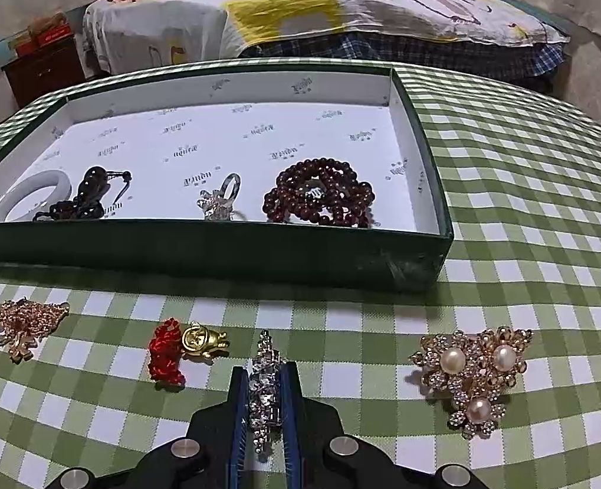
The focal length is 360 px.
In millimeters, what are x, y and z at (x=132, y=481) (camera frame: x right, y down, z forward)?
(-33, 47, 55)

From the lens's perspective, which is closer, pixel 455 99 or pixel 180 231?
pixel 180 231

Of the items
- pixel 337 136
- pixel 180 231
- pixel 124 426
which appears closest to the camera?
pixel 124 426

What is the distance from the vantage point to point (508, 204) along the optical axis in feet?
0.66

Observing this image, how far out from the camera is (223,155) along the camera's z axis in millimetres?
238

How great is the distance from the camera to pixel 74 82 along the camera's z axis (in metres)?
1.69

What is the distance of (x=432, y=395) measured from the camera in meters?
0.12

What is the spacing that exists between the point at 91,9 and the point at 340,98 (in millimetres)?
2190

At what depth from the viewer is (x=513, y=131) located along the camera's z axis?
281 mm

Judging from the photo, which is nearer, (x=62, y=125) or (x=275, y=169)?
(x=275, y=169)

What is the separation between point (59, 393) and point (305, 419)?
0.360 feet

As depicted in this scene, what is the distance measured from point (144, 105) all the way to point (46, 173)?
0.401 feet

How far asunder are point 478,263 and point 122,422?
0.18m

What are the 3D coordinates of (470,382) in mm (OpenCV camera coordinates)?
(61, 46, 110)

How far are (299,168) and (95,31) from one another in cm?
200.3

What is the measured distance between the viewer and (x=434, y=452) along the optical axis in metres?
0.10

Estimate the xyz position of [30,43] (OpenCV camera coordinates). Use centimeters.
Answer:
(-153.2, -127.3, 145.9)

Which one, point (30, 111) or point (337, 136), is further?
point (30, 111)

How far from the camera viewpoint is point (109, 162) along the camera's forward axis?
0.25m

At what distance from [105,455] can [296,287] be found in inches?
4.16

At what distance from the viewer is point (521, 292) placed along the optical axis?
15.4 centimetres

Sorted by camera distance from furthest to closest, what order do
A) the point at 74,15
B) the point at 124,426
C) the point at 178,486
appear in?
the point at 74,15, the point at 124,426, the point at 178,486

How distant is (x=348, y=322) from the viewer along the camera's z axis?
145 millimetres
